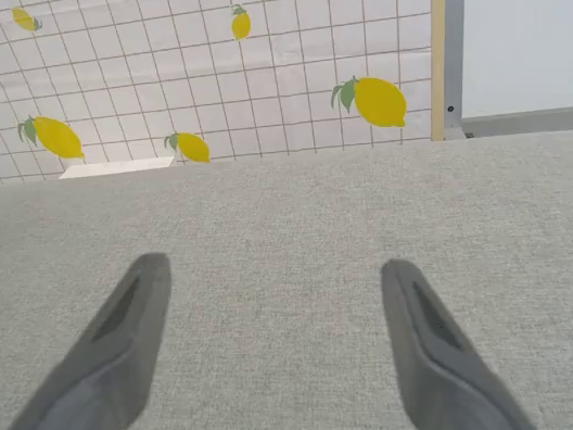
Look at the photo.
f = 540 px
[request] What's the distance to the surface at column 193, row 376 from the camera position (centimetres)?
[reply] 22
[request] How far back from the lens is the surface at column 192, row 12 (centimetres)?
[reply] 82
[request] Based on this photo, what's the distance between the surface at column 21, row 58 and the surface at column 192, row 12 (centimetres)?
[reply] 32
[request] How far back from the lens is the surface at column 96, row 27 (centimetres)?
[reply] 85
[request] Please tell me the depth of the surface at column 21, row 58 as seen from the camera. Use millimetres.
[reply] 888
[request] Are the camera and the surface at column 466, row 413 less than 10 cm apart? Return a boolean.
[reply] True
